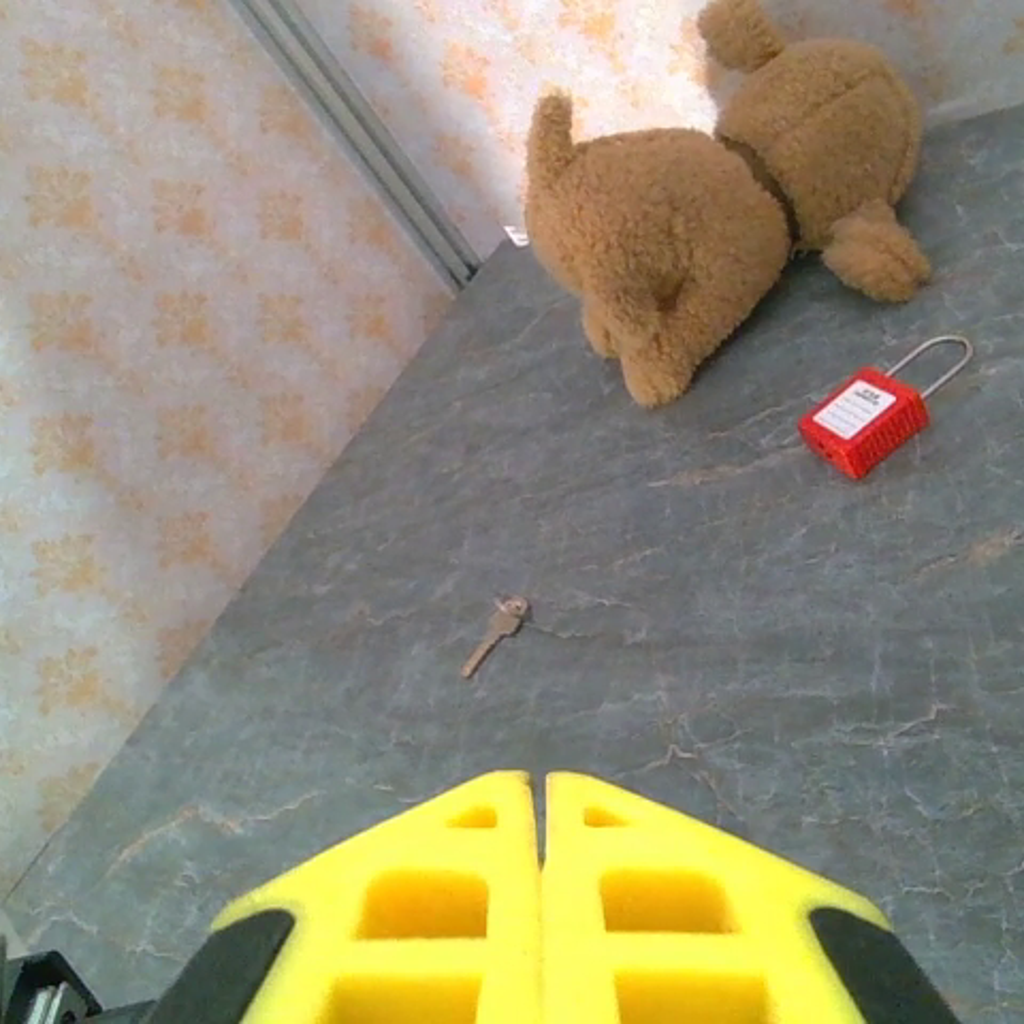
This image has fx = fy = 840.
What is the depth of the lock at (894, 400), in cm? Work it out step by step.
Real size ~ 4.0 cm
Opposite edges: (867, 367), (918, 430)
Apparent size = sqrt((918 - 867)**2 + (430 - 367)**2) = 81 px
Depth = focal length * real size / apparent size = 840 * 4.0 / 81 = 41.5 cm
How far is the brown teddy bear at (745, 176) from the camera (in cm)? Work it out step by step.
Real size ~ 23.3 cm
Opposite edges: (545, 263), (917, 103)
Apparent size = sqrt((917 - 545)**2 + (263 - 103)**2) = 405 px
Depth = focal length * real size / apparent size = 840 * 23.3 / 405 = 48.3 cm
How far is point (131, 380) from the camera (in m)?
0.681
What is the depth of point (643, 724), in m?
0.369
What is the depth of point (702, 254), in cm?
46.7
